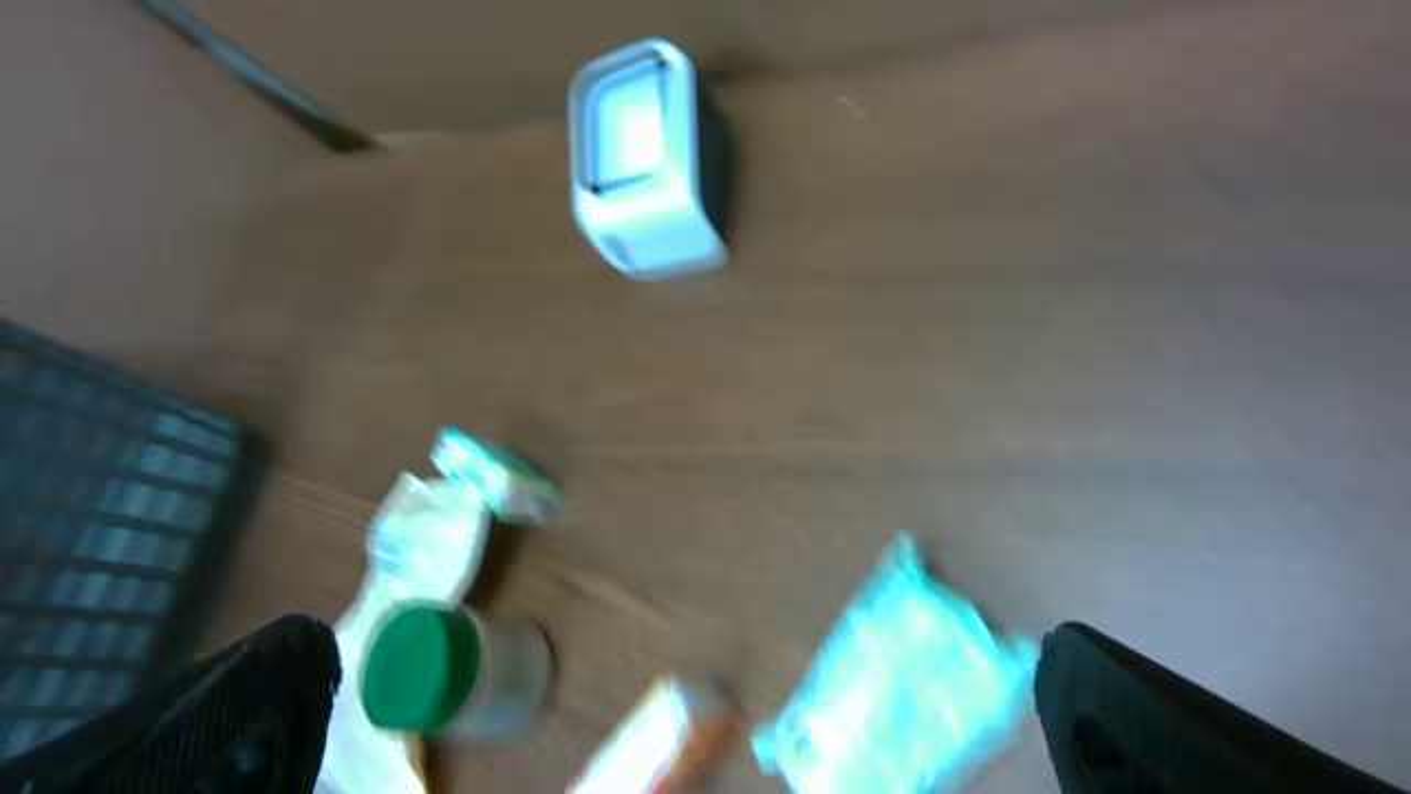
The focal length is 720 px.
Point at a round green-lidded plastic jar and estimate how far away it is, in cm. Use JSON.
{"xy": [457, 669], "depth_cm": 36.0}
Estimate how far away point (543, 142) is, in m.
0.643
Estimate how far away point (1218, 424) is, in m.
0.295
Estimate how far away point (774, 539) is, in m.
0.380
